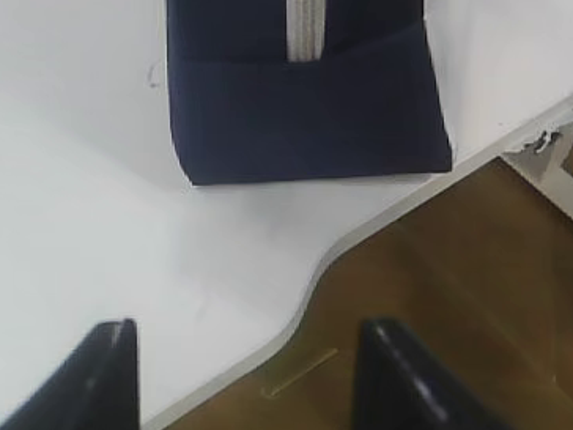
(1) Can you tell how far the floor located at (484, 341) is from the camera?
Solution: ~46.3in
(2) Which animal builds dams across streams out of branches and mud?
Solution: The beaver
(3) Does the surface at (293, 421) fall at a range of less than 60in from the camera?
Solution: yes
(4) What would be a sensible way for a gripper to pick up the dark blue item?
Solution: Pinch it gently by an edge
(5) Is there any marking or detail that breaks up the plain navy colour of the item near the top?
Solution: Yes, a pale grey strip with lengthwise lines runs down its middle.
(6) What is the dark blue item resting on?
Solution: It is lying on a white tabletop with a curved edge.
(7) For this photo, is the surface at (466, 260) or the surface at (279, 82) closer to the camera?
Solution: the surface at (279, 82)
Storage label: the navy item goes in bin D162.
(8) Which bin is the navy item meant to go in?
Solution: Bin D162
